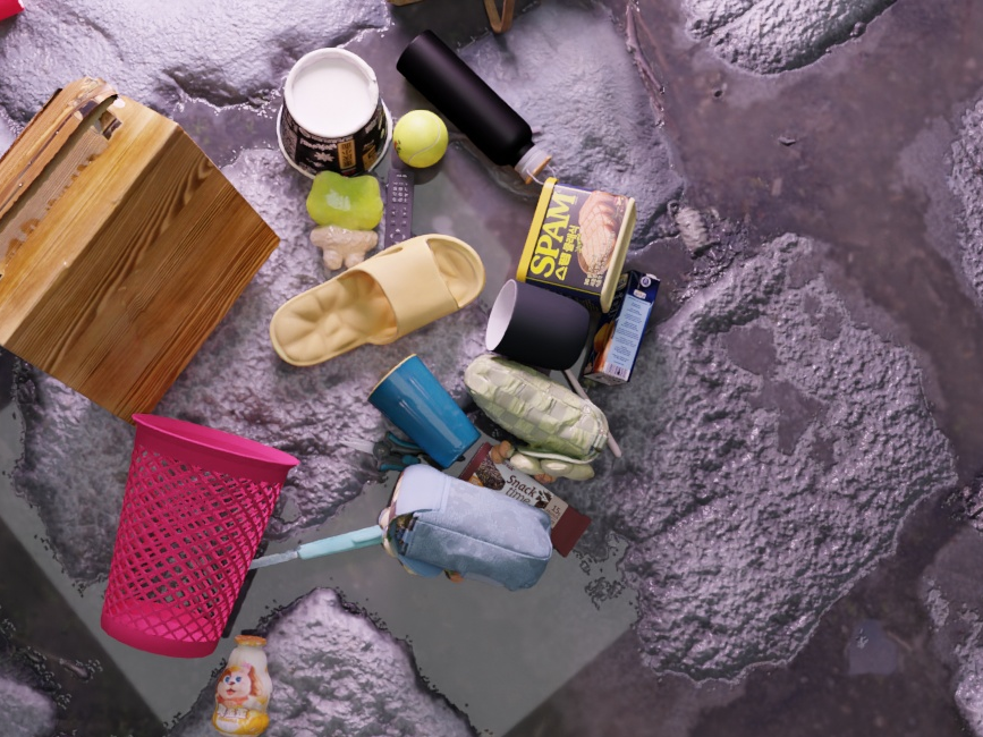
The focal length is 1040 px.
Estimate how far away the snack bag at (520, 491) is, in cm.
122.3
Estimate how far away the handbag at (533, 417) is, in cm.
119.2
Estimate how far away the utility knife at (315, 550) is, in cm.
120.1
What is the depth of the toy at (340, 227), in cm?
122.4
